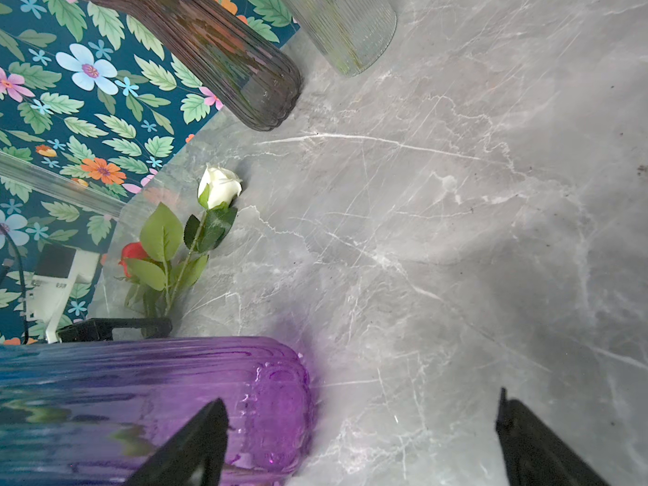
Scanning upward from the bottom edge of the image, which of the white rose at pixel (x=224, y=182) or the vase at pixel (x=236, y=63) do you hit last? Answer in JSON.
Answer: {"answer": "the vase"}
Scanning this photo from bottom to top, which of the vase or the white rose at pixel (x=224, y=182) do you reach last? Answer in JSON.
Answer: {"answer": "the vase"}
